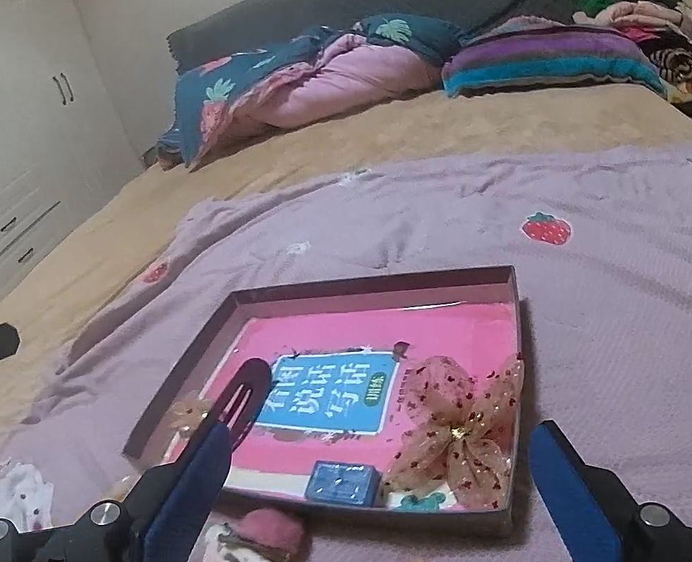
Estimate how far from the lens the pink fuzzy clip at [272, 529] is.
22.9 cm
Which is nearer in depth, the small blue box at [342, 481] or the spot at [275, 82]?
the small blue box at [342, 481]
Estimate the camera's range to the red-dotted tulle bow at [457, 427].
25.4 cm
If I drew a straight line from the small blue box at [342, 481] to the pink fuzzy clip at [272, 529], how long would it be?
5.4 cm
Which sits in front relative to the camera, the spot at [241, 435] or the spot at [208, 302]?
the spot at [241, 435]
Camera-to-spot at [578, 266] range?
37.0 cm
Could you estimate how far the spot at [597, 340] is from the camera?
29.3 cm
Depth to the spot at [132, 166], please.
271.0 cm
